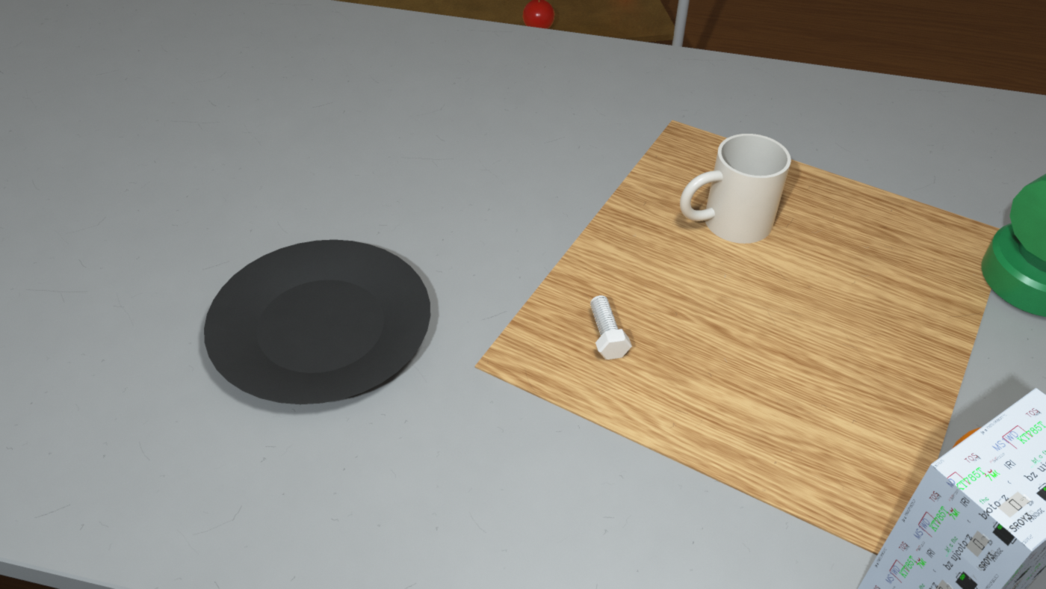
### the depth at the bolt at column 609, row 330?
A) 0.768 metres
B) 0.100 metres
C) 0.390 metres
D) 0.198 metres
A)

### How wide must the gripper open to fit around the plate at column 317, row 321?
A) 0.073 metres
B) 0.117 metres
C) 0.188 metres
C)

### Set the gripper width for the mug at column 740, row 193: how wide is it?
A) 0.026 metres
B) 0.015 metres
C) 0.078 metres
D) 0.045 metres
C)

